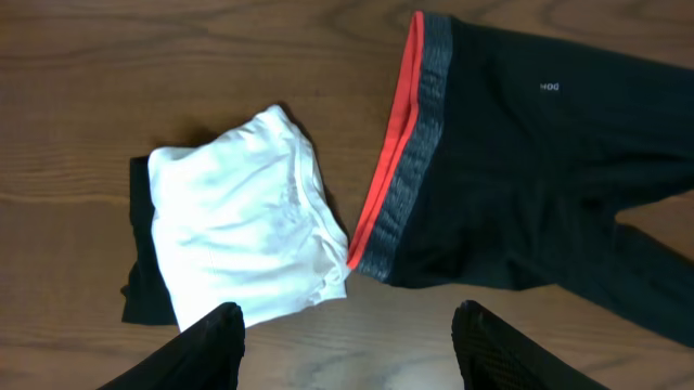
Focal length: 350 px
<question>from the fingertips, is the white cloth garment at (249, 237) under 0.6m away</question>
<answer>yes</answer>
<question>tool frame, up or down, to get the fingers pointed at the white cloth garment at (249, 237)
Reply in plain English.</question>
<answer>Go down.</answer>
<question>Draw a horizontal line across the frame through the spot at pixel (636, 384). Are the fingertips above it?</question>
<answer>Yes.</answer>
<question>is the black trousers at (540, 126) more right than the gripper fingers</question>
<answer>yes</answer>
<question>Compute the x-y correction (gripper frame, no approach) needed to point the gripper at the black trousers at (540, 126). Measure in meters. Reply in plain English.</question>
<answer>It's 0.239m to the right and 0.043m down in the gripper's frame.</answer>
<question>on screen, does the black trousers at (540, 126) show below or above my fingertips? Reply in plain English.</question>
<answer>In the shot, the black trousers at (540, 126) is above the fingertips.</answer>
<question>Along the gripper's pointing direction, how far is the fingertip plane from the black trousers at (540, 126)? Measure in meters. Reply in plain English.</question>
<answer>Roughly 0.362m.</answer>
